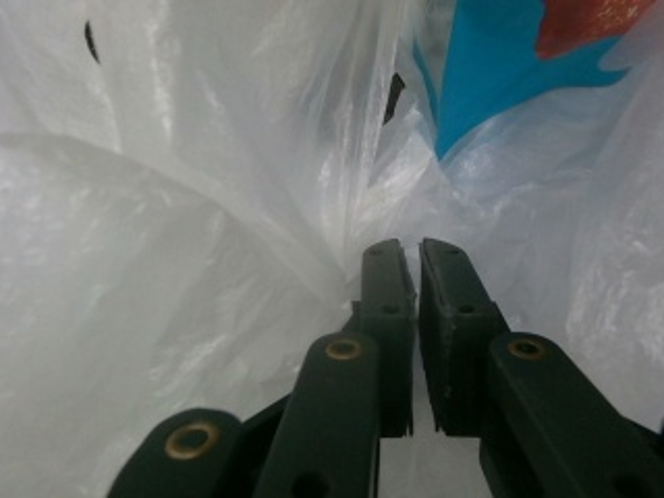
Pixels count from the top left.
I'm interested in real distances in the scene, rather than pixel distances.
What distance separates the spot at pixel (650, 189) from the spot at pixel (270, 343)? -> 11.3cm.
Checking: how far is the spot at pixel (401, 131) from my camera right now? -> 12.7cm.
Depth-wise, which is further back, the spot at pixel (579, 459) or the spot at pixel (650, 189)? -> The spot at pixel (650, 189).
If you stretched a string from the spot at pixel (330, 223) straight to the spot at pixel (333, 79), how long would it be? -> 4.4cm.
